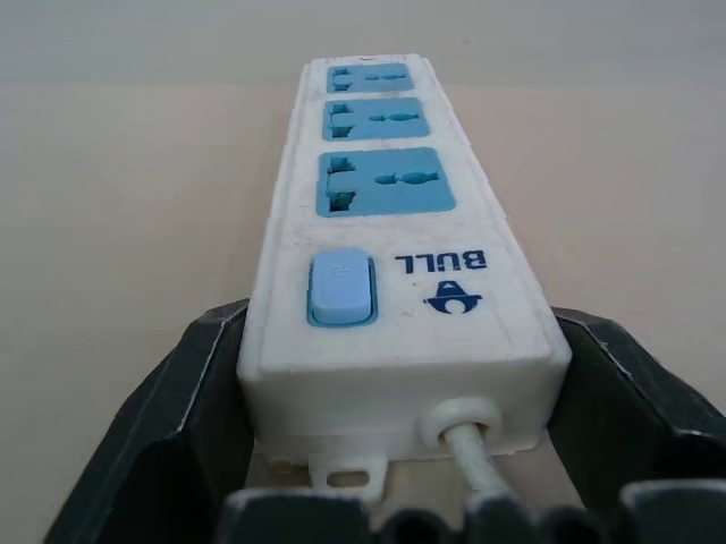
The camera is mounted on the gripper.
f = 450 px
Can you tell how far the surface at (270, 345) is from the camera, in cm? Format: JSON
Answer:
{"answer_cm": 7.3}
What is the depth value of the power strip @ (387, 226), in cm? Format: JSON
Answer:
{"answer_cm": 9.6}
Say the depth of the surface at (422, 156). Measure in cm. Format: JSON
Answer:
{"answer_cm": 11.8}
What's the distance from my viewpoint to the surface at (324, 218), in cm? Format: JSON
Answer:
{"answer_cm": 10.0}
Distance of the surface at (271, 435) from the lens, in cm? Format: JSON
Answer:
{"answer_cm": 8.0}
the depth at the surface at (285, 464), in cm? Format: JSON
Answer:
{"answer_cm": 8.9}
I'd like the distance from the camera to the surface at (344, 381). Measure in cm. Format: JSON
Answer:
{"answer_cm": 7.2}
